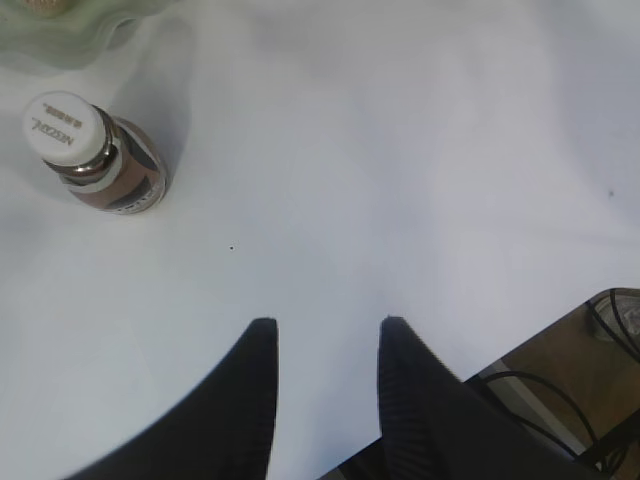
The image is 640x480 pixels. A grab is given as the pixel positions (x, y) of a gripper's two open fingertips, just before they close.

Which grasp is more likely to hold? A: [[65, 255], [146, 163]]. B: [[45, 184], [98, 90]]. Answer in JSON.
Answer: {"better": "B", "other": "misses"}

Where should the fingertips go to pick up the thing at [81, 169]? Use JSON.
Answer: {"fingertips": [[51, 195], [132, 104]]}

